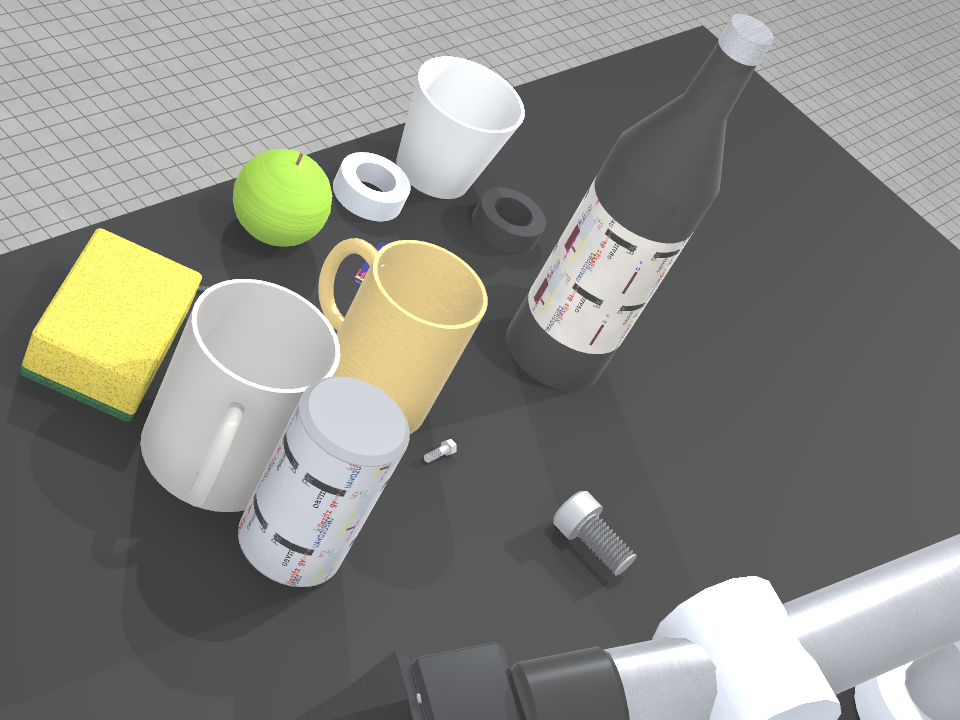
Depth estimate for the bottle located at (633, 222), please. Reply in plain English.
The range from the camera to the bottle located at (633, 222) is 1.180 m.
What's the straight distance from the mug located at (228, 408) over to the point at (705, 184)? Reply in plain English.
The real-world distance between the mug located at (228, 408) and the point at (705, 184) is approximately 0.359 m.
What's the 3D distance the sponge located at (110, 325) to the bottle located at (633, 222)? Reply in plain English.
The sponge located at (110, 325) and the bottle located at (633, 222) sit about 0.345 m from each other.
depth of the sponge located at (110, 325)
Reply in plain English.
Looking through the camera, the sponge located at (110, 325) is about 1.095 m away.
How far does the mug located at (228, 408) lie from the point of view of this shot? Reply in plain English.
From the look of it, the mug located at (228, 408) is 1.009 m from the camera.
